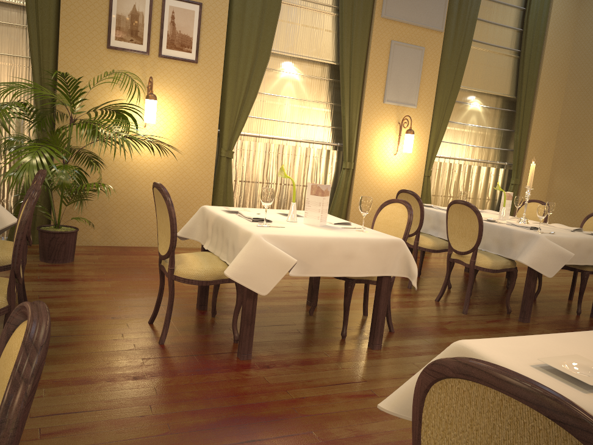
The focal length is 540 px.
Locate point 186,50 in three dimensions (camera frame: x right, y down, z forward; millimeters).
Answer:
(-1155, -1807, 5708)

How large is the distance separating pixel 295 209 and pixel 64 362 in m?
1.66

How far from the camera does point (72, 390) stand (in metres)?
2.56

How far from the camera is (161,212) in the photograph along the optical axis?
3331mm

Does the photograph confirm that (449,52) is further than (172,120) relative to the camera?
Yes

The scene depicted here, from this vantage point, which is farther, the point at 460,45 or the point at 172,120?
the point at 460,45

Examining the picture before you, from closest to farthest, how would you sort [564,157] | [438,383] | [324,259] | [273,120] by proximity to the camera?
[438,383] < [324,259] < [273,120] < [564,157]

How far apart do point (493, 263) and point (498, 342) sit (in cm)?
323

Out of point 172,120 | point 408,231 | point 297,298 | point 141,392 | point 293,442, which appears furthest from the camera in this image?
point 172,120

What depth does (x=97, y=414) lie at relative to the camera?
2375 millimetres

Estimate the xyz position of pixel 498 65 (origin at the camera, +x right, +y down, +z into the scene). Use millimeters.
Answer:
(2861, -2233, 7712)

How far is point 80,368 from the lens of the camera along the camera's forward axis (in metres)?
2.80

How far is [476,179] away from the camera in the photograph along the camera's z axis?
7.99 meters

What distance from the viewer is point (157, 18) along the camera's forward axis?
5537 mm

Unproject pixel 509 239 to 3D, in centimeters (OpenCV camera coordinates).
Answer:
(185, 15, 470)

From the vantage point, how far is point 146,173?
576 cm

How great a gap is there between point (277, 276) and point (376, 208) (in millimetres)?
4304

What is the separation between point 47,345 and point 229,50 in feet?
18.2

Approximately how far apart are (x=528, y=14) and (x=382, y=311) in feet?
20.0

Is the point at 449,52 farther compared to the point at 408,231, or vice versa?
the point at 449,52

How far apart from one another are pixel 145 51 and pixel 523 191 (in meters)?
5.77

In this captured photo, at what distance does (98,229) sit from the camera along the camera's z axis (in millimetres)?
5647

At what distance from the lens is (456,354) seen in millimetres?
1543
